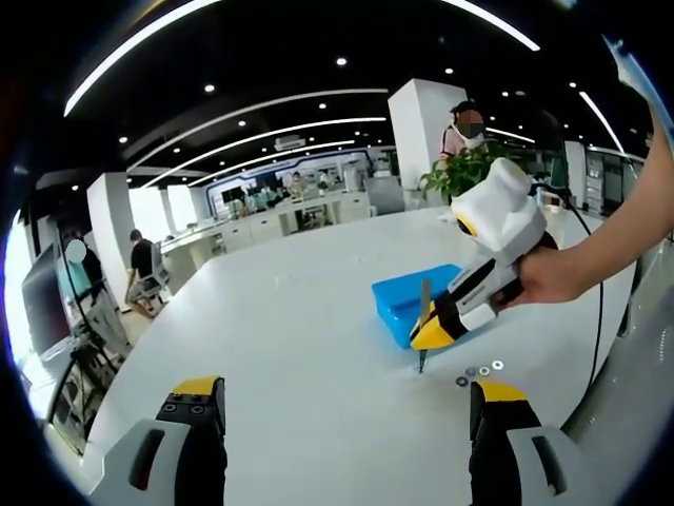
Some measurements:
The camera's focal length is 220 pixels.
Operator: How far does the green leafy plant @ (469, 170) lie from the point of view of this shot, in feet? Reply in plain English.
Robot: The scene depth at the green leafy plant @ (469, 170) is 1.9 feet.
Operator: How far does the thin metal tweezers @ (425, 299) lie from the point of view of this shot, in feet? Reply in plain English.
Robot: The scene depth at the thin metal tweezers @ (425, 299) is 0.8 feet.
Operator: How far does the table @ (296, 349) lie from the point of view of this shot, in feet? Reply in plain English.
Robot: The scene depth at the table @ (296, 349) is 1.1 feet.
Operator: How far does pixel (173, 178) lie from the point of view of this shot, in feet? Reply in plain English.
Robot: The scene depth at pixel (173, 178) is 12.7 feet.
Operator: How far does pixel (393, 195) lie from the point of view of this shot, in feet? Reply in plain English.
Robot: The scene depth at pixel (393, 195) is 8.7 feet.
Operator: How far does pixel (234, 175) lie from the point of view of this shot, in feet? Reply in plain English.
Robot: The scene depth at pixel (234, 175) is 15.4 feet.
